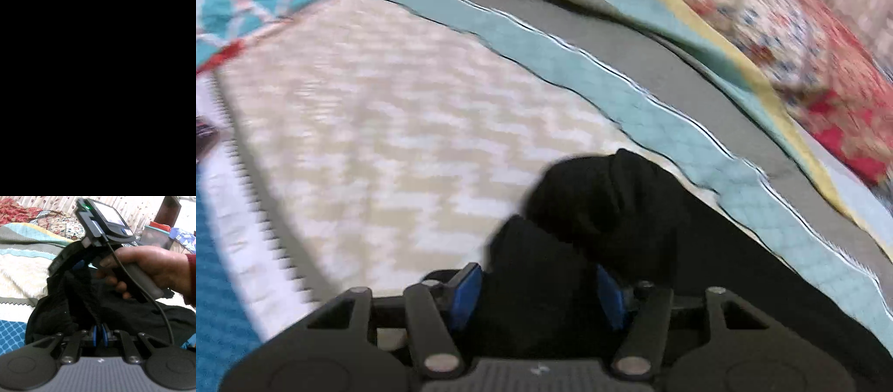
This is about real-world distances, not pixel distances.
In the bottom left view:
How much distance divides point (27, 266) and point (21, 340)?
24.3 centimetres

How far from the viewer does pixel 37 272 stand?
0.879 ft

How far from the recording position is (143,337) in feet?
0.272

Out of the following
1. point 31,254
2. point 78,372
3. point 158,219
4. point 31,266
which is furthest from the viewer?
point 158,219

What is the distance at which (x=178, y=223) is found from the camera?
1.354 meters

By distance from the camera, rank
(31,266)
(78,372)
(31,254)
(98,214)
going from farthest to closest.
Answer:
(31,254)
(31,266)
(98,214)
(78,372)

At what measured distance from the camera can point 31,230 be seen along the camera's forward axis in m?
0.475

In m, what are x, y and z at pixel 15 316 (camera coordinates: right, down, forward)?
(-0.132, 0.033, 0.142)

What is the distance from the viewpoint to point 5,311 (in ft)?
0.456

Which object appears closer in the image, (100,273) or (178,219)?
(100,273)

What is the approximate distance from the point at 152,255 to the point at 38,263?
13.01 inches

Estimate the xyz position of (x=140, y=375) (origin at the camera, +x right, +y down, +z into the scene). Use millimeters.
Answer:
(21, 41, 43)

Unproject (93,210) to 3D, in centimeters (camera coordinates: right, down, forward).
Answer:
(-0.7, -10.5, 11.3)

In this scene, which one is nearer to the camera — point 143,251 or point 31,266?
point 143,251

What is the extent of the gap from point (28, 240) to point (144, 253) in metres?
0.578

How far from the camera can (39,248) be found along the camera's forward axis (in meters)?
0.445

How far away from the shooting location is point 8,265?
0.806ft

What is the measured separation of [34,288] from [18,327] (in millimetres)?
106

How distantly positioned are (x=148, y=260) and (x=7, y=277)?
28.3cm

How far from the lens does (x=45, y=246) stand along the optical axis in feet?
1.591

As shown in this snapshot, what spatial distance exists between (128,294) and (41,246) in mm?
496

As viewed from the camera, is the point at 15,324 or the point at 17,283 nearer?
the point at 15,324

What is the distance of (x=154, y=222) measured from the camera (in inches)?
46.26
